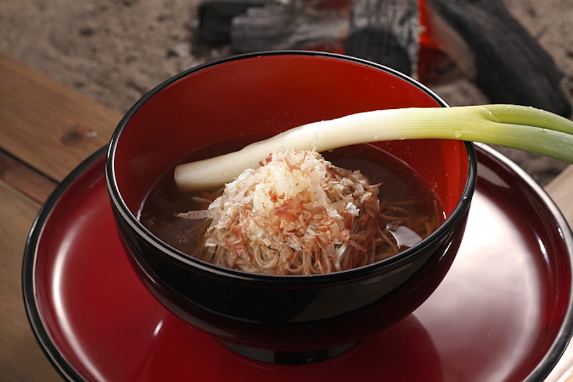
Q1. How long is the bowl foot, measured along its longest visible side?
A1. 57 millimeters

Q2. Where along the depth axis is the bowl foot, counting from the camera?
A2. 393 millimeters

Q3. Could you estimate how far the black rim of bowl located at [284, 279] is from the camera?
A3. 336 millimeters

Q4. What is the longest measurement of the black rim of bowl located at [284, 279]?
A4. 137 millimeters

